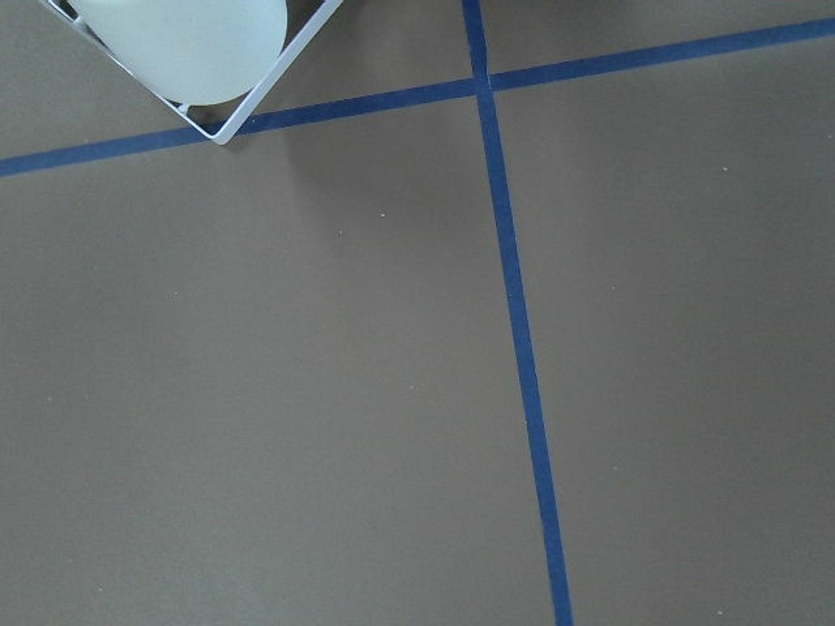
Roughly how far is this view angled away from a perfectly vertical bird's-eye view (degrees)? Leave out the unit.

2

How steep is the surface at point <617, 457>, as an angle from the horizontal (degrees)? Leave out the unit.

0

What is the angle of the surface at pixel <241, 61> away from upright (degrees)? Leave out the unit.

7

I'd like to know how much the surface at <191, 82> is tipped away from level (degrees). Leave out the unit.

84

